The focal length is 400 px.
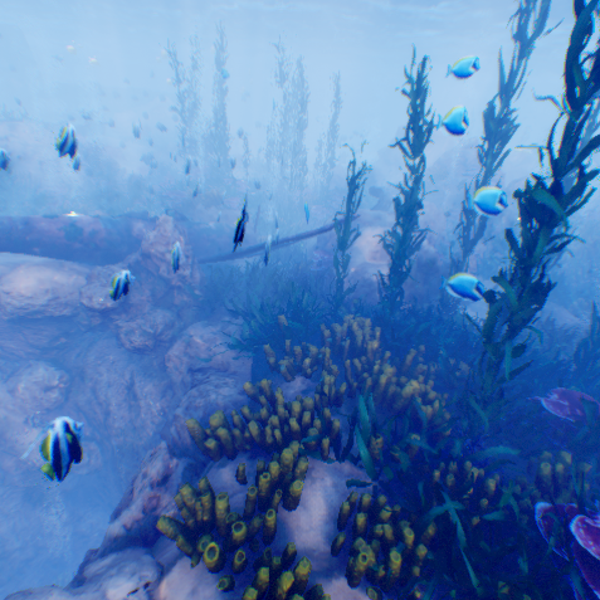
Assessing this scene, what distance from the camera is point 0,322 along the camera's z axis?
36.5ft

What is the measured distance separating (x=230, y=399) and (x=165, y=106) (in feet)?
149

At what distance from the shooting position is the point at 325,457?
536 centimetres

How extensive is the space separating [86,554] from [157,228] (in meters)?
7.74

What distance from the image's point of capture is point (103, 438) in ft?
38.0

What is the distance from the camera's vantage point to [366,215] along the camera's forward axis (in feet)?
54.0

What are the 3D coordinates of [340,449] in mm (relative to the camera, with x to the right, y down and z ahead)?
(587, 2201, 5678)

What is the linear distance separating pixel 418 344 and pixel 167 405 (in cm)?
634

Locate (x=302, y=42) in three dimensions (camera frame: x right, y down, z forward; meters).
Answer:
(0.31, -28.55, 47.92)

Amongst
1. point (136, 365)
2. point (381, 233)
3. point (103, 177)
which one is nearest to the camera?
point (136, 365)

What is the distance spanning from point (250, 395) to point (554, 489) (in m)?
4.69

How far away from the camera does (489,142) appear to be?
29.0ft

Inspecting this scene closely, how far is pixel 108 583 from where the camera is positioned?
4025 mm

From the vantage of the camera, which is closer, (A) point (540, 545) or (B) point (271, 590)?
(B) point (271, 590)

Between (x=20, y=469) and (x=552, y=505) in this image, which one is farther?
(x=20, y=469)

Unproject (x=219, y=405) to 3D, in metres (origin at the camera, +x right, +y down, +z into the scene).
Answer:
(-1.44, 1.92, 7.08)

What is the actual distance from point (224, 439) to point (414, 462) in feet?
8.67

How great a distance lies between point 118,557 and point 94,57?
324ft

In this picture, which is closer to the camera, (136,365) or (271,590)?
(271,590)

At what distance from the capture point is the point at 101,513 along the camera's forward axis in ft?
43.3

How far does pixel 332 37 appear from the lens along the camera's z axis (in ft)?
144

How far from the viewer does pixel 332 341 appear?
8.47 meters

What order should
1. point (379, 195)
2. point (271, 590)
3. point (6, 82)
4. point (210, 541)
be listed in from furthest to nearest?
point (6, 82), point (379, 195), point (210, 541), point (271, 590)
